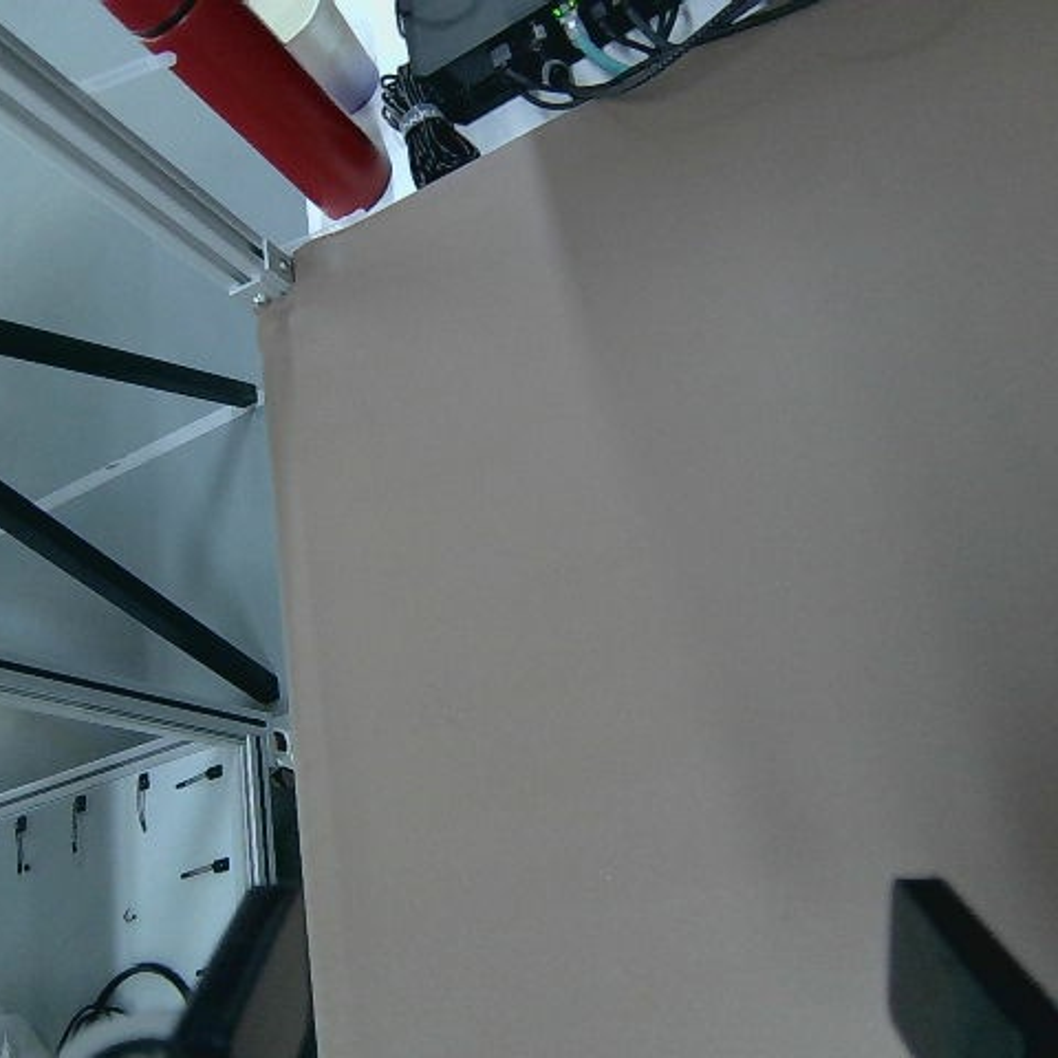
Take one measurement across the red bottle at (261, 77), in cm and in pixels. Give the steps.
True size ≈ 5.6 cm
Edges: (224, 117), (285, 53)
Size in pixels = sqrt((285 - 224)^2 + (117 - 53)^2) = 88 px
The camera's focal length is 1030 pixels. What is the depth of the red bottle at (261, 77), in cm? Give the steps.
Depth = focal length * true size / size in pixels = 1030 * 5.6 / 88 = 65.5 cm
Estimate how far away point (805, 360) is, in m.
0.498
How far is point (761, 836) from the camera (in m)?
0.431
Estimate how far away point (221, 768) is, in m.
1.572
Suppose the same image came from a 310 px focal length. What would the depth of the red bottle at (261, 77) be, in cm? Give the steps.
Depth = focal length * true size / size in pixels = 310 * 5.6 / 88 = 19.7 cm
